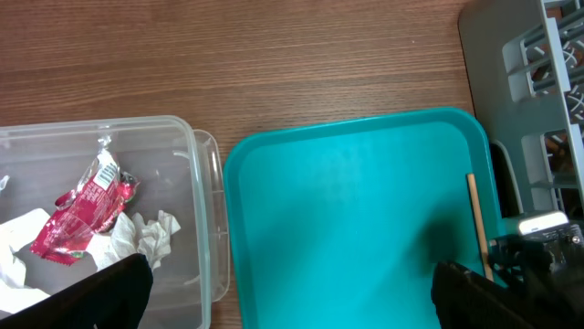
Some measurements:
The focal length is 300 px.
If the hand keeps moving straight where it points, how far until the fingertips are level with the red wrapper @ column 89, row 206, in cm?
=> 17.8 centimetres
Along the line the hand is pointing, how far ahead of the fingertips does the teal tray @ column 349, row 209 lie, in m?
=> 0.213 metres
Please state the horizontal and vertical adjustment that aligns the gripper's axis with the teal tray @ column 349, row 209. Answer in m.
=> 0.066 metres to the right, 0.124 metres down
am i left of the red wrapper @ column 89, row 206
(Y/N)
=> N
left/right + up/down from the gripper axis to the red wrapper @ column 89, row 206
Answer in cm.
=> 20.5 centimetres to the left, 9.6 centimetres down
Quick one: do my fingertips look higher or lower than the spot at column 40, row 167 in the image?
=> lower
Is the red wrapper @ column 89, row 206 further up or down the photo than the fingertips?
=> up
